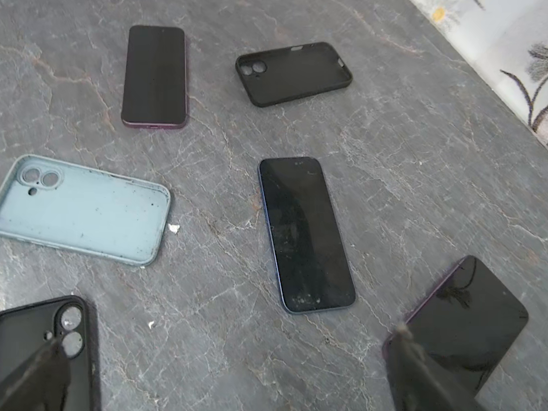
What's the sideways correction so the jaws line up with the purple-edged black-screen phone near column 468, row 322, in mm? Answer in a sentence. To line the gripper up with the purple-edged black-screen phone near column 468, row 322, it needs to move 225 mm right.
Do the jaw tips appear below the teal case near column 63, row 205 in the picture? Yes.
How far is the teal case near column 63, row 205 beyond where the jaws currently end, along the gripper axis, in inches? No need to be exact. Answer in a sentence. Along the tool axis, the teal case near column 63, row 205 sits beyond the tool tip by 8 in.
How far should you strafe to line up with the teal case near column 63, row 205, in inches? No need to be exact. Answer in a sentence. The horizontal offset in the image from the tool tip to the teal case near column 63, row 205 is 6 in left.
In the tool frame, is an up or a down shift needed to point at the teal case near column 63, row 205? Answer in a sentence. In the gripper frame, pointing straight at the teal case near column 63, row 205 requires the gripper to move down.
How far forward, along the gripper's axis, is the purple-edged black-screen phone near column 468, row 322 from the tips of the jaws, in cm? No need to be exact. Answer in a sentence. In the gripper's forward direction, the gap from the tips to the purple-edged black-screen phone near column 468, row 322 measures 15 cm.
